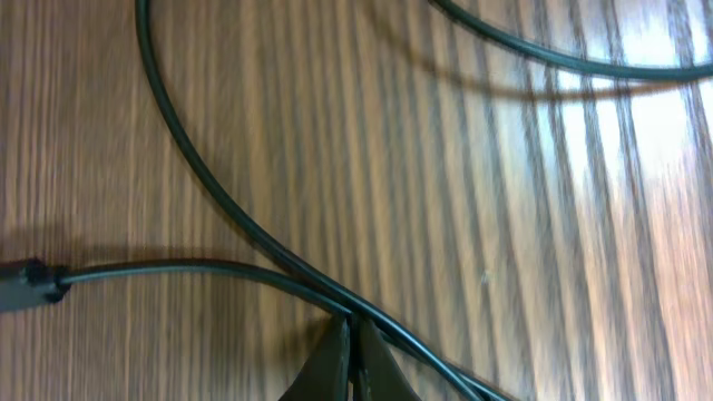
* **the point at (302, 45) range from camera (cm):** 10
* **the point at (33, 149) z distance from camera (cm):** 10
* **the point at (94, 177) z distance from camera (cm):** 10
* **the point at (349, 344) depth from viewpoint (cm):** 9
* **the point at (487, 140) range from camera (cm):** 10
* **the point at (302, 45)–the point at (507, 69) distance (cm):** 6
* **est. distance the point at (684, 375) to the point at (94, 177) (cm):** 17
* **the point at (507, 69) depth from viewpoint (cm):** 10
